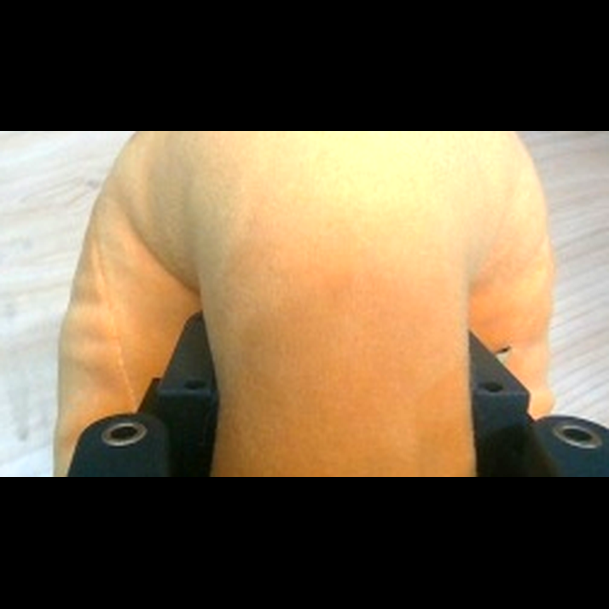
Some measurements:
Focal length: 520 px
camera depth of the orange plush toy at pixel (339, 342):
3 inches
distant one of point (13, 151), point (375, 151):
point (13, 151)
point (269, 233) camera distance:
3 inches
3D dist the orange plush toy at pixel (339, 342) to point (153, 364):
2 inches
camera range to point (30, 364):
9 inches
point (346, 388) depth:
3 inches
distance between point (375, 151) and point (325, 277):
1 inch
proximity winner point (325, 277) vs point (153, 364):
point (325, 277)
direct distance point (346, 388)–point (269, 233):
1 inch
